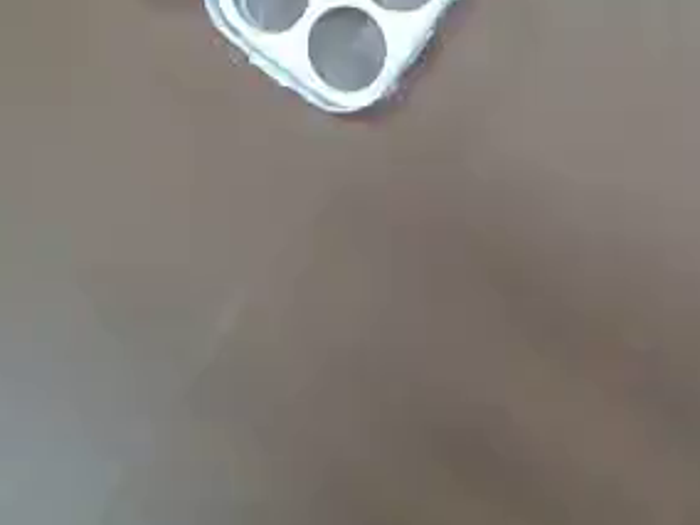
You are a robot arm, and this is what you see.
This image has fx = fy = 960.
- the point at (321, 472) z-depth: 54 cm.
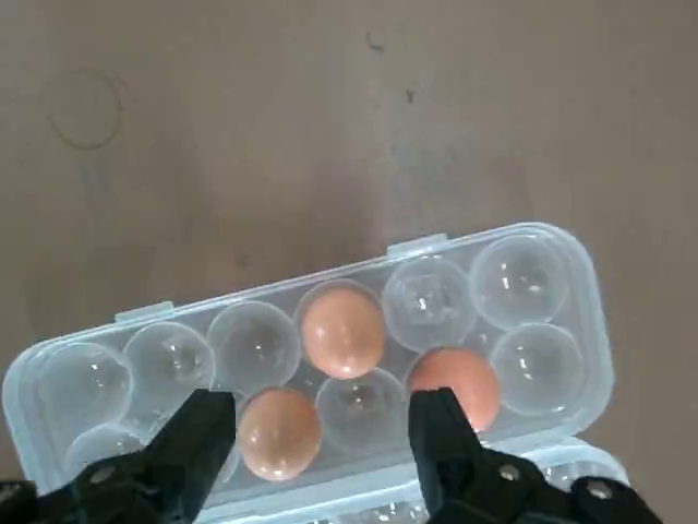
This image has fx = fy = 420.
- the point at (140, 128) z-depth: 24 cm.
